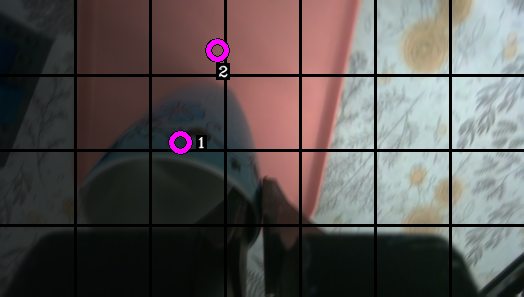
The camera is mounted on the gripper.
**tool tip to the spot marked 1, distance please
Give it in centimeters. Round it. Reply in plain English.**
The separation between the fingertips and the spot marked 1 measures 6 cm.

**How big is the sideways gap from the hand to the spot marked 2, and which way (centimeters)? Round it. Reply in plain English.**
The arm's lateral step to align the jaws with the spot marked 2 is 4 cm to the left.

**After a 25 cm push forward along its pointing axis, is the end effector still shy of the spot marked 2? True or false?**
False

